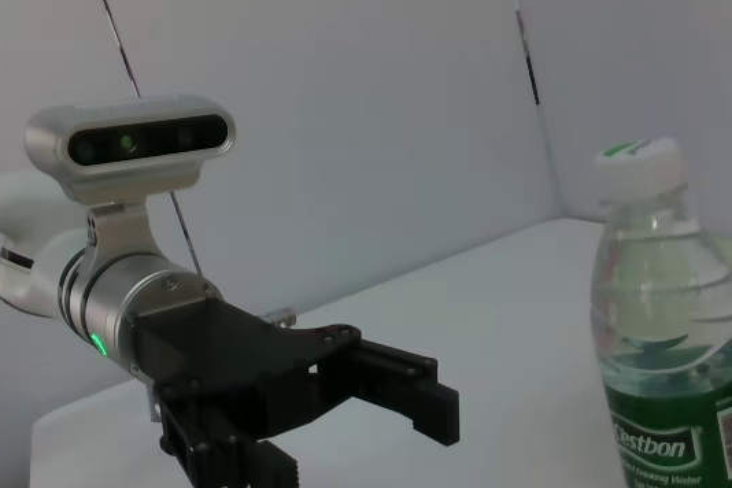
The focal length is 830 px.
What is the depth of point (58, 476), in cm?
65.0
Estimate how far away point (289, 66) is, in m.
0.827
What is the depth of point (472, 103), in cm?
88.6
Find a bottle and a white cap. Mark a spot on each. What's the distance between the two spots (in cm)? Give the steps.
Bottle: pixel (660, 280), depth ≈ 33.0 cm
White cap: pixel (642, 170), depth ≈ 32.0 cm
Difference in the image plane ≈ 4.3 cm
Depth difference = 33.0 - 32.0 = 1.0 cm
Straight-line distance = √(difference in the image plane² + depth difference²) = √(4.3² + 1.0²) = 4.4 cm
